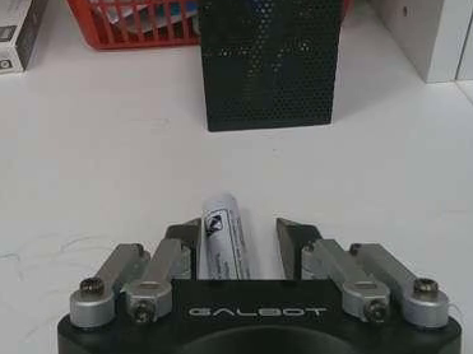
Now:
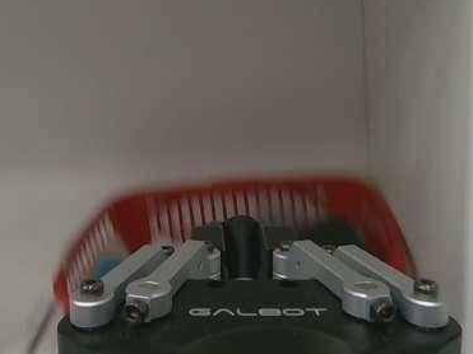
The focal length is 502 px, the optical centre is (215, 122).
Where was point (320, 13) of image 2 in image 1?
out of view
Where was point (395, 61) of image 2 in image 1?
out of view
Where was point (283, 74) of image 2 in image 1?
out of view
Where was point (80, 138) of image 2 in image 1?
out of view
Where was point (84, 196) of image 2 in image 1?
out of view
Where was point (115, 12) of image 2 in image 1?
out of view
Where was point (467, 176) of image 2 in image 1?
out of view
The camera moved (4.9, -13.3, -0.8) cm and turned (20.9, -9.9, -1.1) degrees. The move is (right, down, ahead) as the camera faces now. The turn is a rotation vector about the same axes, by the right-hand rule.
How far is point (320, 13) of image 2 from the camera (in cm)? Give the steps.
Match in image 1: out of view, so can't triangulate
Depth ≈ 43.9 cm
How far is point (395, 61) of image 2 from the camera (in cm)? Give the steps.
Match in image 1: out of view, so can't triangulate
Depth ≈ 35.6 cm
